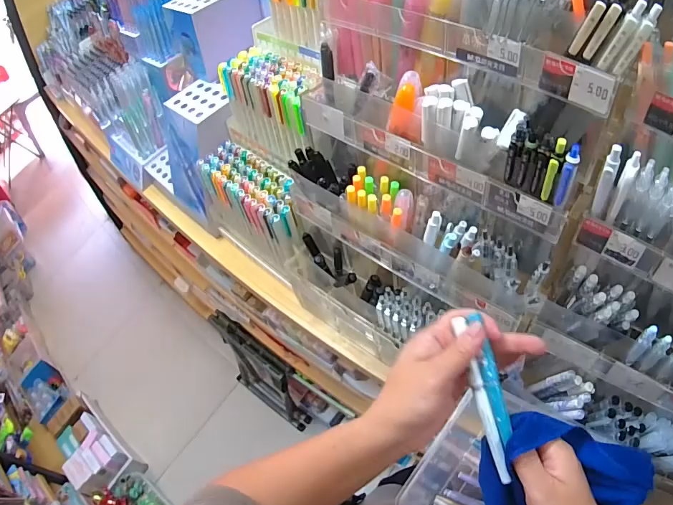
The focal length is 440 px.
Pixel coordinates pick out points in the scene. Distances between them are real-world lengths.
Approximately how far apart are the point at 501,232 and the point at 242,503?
0.317 metres

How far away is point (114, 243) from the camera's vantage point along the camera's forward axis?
2.276m

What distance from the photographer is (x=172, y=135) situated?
67.7cm

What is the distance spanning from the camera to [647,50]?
208mm

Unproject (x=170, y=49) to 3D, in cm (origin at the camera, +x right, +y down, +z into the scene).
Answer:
(-33.8, -36.4, 73.8)

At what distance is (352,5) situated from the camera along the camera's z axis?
358mm

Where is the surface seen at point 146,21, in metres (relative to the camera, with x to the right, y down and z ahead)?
(-0.394, -0.417, 0.715)

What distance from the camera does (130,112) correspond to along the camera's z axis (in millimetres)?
806

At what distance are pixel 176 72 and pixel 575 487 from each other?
2.762ft

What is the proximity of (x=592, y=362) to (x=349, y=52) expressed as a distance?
1.220ft

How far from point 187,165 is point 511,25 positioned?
1.816 feet

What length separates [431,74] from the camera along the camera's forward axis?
356 millimetres

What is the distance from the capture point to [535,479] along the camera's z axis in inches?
10.64

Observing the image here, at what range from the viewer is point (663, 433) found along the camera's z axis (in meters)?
0.311

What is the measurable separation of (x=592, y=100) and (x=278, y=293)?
52.1 centimetres

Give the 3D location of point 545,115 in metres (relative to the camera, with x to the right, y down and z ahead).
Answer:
(0.159, -0.105, 0.301)

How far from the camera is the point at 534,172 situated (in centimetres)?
29.4
